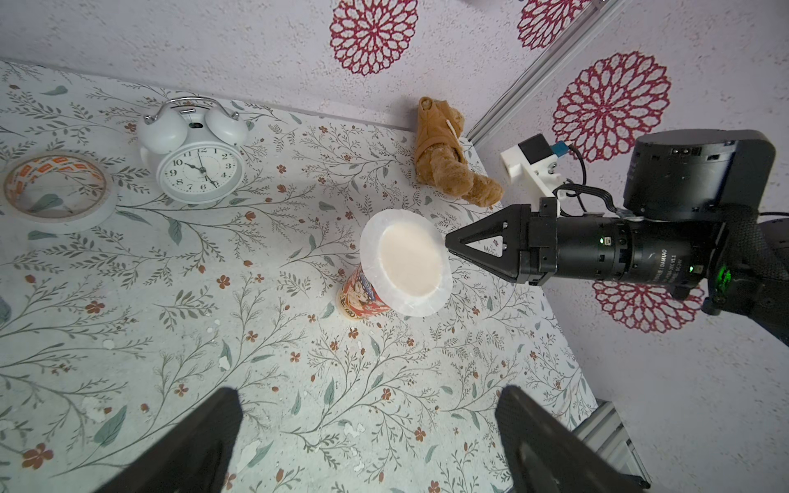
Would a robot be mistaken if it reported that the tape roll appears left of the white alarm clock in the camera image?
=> no
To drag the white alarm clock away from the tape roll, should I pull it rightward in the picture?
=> yes
